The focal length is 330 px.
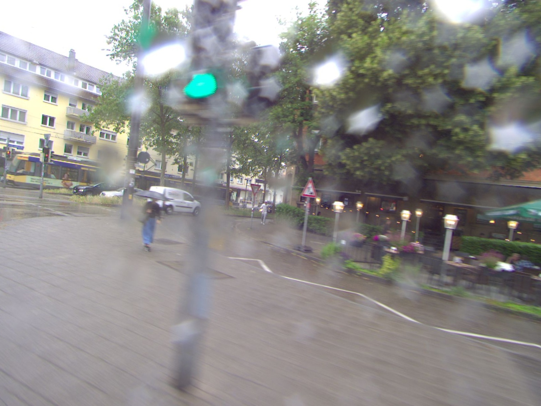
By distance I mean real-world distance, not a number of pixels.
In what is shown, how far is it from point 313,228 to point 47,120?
122ft

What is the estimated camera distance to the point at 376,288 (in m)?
9.26

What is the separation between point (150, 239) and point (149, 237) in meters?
0.20

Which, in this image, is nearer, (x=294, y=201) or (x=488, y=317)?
(x=488, y=317)

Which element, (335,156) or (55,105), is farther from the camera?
(55,105)

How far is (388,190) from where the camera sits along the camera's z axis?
21.0 meters

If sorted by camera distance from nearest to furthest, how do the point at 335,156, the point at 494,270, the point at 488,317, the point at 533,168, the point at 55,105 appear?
the point at 488,317
the point at 494,270
the point at 335,156
the point at 533,168
the point at 55,105

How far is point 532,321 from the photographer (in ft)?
27.5

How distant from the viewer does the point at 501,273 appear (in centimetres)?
918

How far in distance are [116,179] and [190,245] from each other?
94.3 ft

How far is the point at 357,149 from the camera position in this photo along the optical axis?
13.9 m

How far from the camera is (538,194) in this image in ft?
64.1

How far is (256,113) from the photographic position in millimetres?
2558

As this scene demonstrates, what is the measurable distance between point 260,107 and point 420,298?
8.57 m

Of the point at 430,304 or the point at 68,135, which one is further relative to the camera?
the point at 68,135

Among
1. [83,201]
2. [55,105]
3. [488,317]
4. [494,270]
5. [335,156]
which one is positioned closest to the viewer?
[488,317]

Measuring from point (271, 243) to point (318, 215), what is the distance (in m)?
8.01

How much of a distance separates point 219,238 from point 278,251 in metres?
11.2

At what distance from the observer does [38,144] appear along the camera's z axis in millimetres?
38390

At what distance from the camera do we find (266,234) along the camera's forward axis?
19.3 meters

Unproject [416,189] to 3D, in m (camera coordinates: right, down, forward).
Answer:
(7.46, -0.63, 17.66)

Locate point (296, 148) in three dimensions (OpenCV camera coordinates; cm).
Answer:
(162, -330, 2127)

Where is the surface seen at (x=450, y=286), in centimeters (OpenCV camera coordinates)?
(556, 250, 1059)
